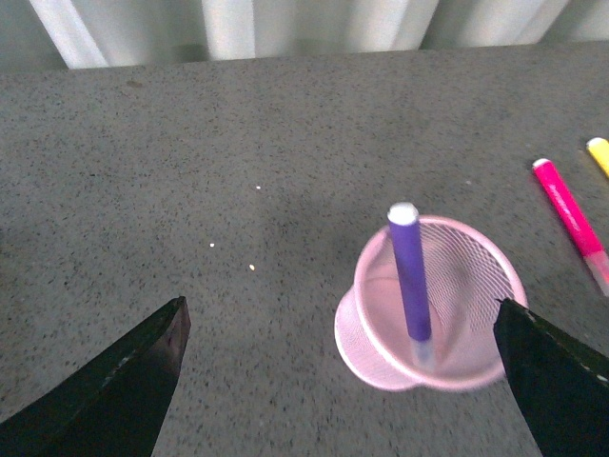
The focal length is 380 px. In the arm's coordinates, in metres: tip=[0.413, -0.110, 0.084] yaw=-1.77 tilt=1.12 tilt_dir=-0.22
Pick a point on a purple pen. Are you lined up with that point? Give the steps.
Purple pen: at (402, 216)
Spot straight below the gripper: (298, 416)
Error right in the image ≈ 0.042 m
Error up in the image ≈ 0.073 m
Image right, in the arm's axes = (cos(yaw), sin(yaw)) = (cos(-1.77), sin(-1.77)) = (-0.198, -0.980)
Image up, in the arm's axes = (-sin(yaw), cos(yaw)) = (0.980, -0.198)
Move = error right * image right + error up * image up = 0.042 * (-0.198, -0.980) + 0.073 * (0.980, -0.198) = (0.063, -0.056) m
New position = tip + move = (0.413, -0.110) + (0.063, -0.056) = (0.476, -0.166) m
Length of the move = sqrt(0.063^2 + (-0.056)^2) = 0.084 m
Lined up (within 0.02 m)? 0.084 >= 0.02, so no
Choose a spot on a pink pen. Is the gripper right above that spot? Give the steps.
Pink pen: at (582, 233)
Spot straight below the gripper: (298, 416)
Error right in the image ≈ 0.242 m
Error up in the image ≈ 0.145 m
Image right, in the arm's axes = (cos(yaw), sin(yaw)) = (cos(-1.77), sin(-1.77)) = (-0.198, -0.980)
Image up, in the arm's axes = (-sin(yaw), cos(yaw)) = (0.980, -0.198)
Move = error right * image right + error up * image up = 0.242 * (-0.198, -0.980) + 0.145 * (0.980, -0.198) = (0.094, -0.266) m
New position = tip + move = (0.413, -0.110) + (0.094, -0.266) = (0.507, -0.376) m
Length of the move = sqrt(0.094^2 + (-0.266)^2) = 0.282 m
Lined up (within 0.02 m)? 0.282 >= 0.02, so no
